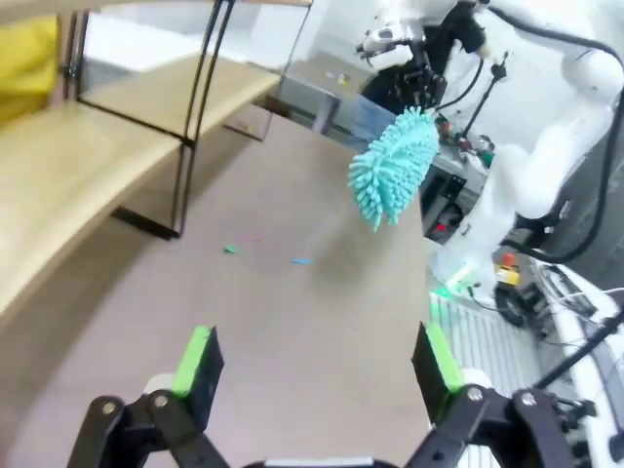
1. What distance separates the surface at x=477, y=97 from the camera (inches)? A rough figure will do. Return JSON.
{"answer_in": 101}
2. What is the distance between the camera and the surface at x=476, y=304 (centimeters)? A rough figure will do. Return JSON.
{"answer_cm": 88}
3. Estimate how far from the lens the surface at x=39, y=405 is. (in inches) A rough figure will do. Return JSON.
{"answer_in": 10}
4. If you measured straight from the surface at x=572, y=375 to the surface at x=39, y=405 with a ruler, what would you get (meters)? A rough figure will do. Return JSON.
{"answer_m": 1.04}
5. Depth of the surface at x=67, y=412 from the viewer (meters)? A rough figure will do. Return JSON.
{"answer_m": 0.26}
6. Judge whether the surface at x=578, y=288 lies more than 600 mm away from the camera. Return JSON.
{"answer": true}
